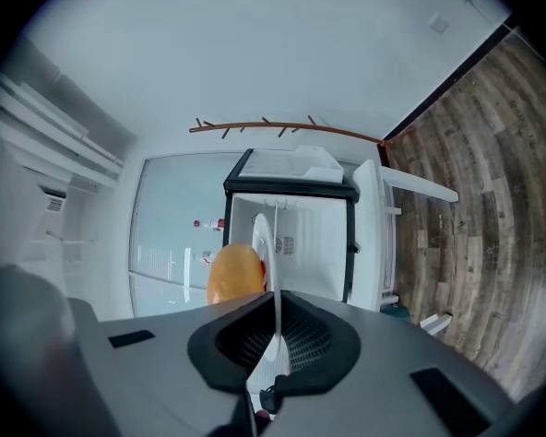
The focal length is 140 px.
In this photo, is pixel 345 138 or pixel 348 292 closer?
pixel 348 292

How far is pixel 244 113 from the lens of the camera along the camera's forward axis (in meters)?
0.946

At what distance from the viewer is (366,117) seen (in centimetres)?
81.3

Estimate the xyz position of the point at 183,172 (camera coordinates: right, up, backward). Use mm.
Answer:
(-750, 382, -1033)

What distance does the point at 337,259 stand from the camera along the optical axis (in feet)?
1.620

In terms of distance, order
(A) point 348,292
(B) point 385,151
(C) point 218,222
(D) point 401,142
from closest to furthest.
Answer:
(A) point 348,292
(C) point 218,222
(D) point 401,142
(B) point 385,151

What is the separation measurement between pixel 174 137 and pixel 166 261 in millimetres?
1092

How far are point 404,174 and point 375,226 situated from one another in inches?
11.16

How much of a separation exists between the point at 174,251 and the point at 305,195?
1.048m

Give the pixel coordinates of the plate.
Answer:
(261, 243)

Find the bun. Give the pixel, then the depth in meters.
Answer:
[236, 274], 0.124 meters

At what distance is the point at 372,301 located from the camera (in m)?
0.340

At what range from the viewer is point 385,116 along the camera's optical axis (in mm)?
740

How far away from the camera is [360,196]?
0.454 m

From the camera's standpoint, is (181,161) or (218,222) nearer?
(218,222)

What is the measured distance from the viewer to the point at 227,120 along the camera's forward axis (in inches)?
39.66

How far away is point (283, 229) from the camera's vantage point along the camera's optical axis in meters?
0.667

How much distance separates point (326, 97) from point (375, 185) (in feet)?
2.606

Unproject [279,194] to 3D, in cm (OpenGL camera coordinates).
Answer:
(2.3, 8.4, -47.3)
